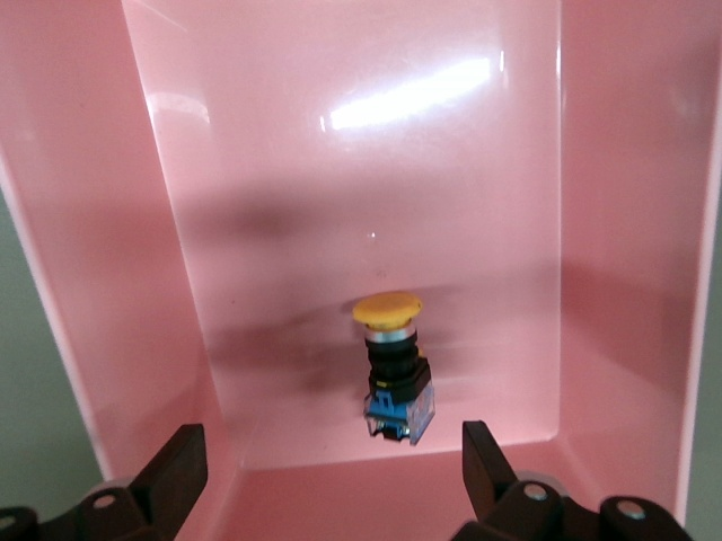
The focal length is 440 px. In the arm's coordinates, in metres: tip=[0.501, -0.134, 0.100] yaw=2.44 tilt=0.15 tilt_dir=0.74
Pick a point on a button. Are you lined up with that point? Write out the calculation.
Button: at (393, 361)
Going straight down, the gripper lands at: (347, 322)
Offset right in the picture ~ 0.027 m
Offset up in the picture ~ -0.010 m
Picture right, in the arm's axes = (cos(yaw), sin(yaw)) = (cos(2.44), sin(2.44)) = (-0.764, 0.645)
Picture up, in the arm's axes = (-sin(yaw), cos(yaw)) = (-0.645, -0.764)
Move = offset right * picture right + offset up * picture up = 0.027 * (-0.764, 0.645) + (-0.010) * (-0.645, -0.764) = (-0.014, 0.025) m
New position = tip + move = (0.501, -0.134) + (-0.014, 0.025) = (0.487, -0.109) m
Distance to move = sqrt((-0.014)**2 + 0.025**2) = 0.029 m
Lined up (within 0.02 m)? 0.029 >= 0.02, so no
